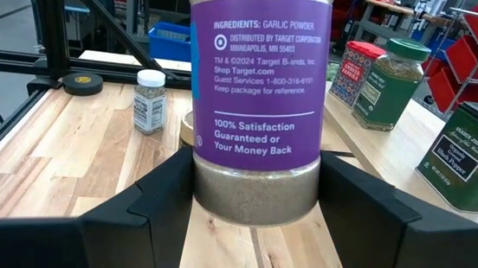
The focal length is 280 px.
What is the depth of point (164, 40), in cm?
205.9
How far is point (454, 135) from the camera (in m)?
0.252
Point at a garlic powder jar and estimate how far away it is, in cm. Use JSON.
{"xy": [256, 86], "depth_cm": 8.1}
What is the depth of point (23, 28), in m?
3.088
